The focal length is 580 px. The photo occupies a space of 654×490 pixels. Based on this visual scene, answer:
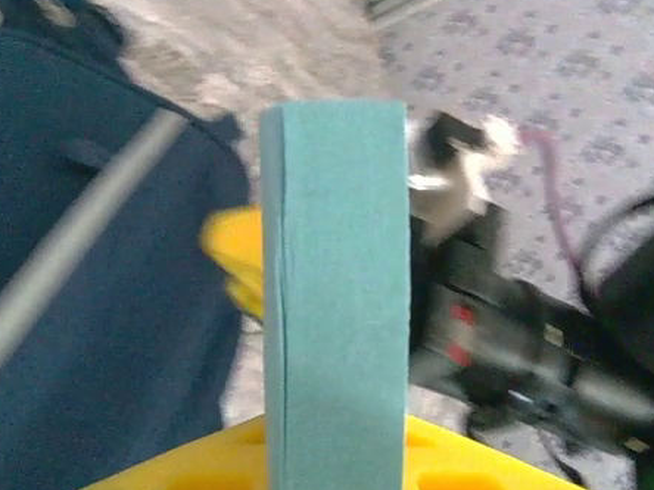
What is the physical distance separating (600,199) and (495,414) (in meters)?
0.548

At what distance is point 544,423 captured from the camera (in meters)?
0.243

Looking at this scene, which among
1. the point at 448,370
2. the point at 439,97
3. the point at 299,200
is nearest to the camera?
the point at 299,200

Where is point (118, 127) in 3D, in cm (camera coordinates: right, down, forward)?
(-10.5, -6.0, 29.0)

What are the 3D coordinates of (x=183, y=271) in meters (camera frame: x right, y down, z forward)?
(-0.075, 0.014, 0.301)

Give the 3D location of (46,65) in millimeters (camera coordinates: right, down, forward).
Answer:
(-127, -82, 258)

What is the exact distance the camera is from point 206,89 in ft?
1.513

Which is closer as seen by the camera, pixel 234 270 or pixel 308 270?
pixel 308 270

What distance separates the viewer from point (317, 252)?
0.051 metres

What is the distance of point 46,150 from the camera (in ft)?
0.809

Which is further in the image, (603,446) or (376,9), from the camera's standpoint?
(376,9)

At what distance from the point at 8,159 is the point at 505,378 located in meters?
0.216

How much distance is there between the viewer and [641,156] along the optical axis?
67.9 centimetres

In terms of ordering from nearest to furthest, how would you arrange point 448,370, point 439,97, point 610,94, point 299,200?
point 299,200 → point 448,370 → point 610,94 → point 439,97

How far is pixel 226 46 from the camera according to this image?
0.496m

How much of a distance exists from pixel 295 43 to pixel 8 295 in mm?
454

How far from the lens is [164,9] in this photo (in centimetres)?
44.0

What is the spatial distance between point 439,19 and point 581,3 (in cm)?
18.8

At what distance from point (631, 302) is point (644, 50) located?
0.584 metres

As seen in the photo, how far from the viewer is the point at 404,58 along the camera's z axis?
83.7 cm

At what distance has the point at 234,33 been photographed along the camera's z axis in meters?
0.511

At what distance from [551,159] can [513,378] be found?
57.1 centimetres

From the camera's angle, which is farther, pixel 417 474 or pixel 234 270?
pixel 234 270
